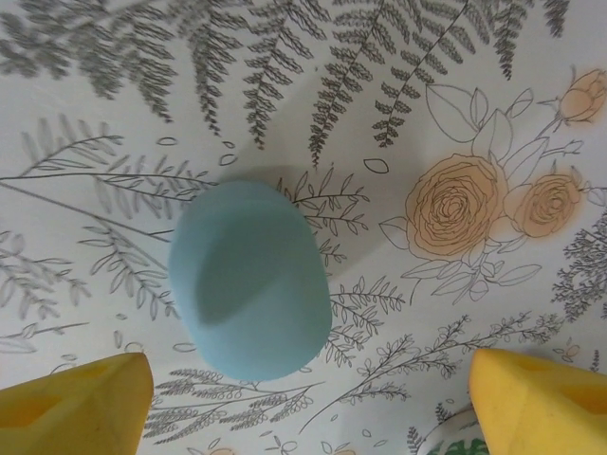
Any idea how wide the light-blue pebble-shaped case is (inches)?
about 1.6 in
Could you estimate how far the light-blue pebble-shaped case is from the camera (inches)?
about 3.8 in
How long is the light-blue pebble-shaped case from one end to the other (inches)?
about 2.3 in
